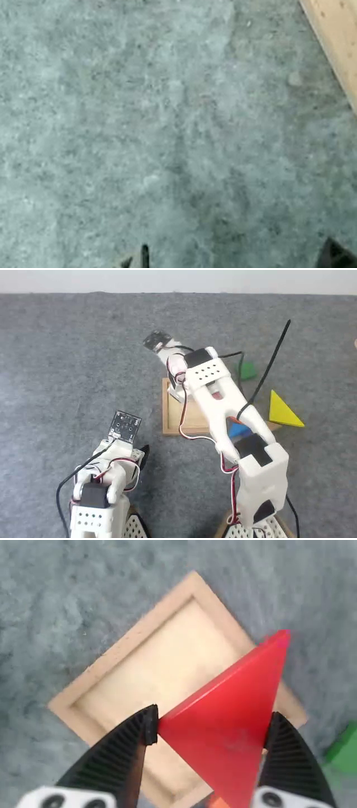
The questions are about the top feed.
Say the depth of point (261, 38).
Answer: I'd estimate 166 millimetres.
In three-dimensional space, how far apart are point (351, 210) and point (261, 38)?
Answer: roughly 57 millimetres
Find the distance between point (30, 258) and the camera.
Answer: About 160 millimetres.
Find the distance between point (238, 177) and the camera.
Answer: It's about 155 millimetres away.
